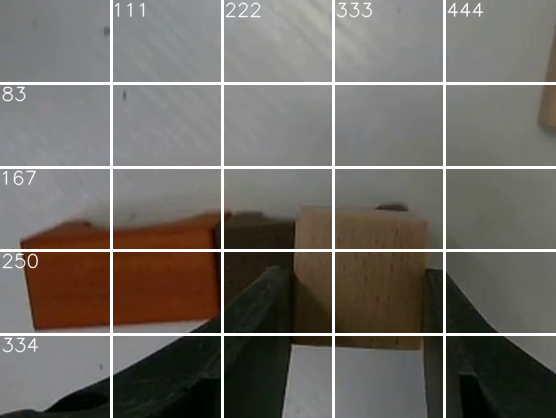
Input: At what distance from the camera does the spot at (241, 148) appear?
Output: around 22.5 cm
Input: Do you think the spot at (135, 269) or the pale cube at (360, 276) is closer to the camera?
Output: the pale cube at (360, 276)
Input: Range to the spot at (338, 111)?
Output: around 21.8 cm
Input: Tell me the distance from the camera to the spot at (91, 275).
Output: around 20.9 cm
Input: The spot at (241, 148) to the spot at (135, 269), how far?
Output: around 5.3 cm
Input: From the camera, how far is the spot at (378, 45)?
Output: around 21.2 cm
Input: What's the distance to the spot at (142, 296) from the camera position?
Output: around 20.8 cm
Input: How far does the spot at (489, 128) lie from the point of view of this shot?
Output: around 21.1 cm
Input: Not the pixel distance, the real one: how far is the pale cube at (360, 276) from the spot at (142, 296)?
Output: around 8.9 cm
